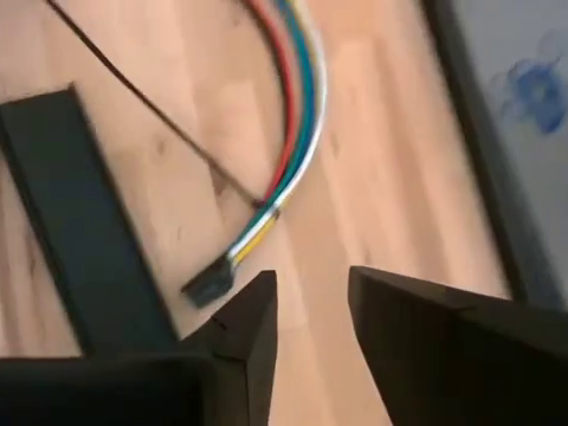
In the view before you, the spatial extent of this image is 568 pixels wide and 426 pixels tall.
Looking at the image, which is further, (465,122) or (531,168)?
(531,168)

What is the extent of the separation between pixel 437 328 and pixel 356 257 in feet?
0.734

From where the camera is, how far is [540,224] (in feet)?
1.220

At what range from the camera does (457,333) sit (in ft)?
0.198

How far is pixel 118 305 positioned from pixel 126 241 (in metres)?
0.039

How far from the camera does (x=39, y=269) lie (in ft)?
0.714

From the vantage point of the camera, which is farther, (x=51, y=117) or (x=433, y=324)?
(x=51, y=117)

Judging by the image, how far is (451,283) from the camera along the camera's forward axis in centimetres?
31.0

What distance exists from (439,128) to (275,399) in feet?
0.855

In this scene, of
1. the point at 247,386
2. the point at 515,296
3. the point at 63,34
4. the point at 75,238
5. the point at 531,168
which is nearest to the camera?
the point at 247,386

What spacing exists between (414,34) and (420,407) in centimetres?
35.9

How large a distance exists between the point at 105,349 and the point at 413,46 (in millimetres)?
347

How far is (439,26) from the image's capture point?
351 mm

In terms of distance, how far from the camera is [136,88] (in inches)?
10.17

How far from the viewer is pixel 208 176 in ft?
0.860

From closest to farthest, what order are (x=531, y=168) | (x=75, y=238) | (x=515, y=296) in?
1. (x=75, y=238)
2. (x=515, y=296)
3. (x=531, y=168)

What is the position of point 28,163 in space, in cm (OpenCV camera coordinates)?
(-15.3, -3.0, 22.5)

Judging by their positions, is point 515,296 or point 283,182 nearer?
point 283,182

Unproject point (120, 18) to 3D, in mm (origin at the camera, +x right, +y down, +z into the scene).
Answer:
(-115, -136, 264)

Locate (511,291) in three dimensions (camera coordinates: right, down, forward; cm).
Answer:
(19.4, 6.7, 32.6)

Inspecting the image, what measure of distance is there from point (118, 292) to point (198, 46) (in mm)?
182

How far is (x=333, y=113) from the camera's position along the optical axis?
1.007 feet

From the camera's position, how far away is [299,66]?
30.3 cm
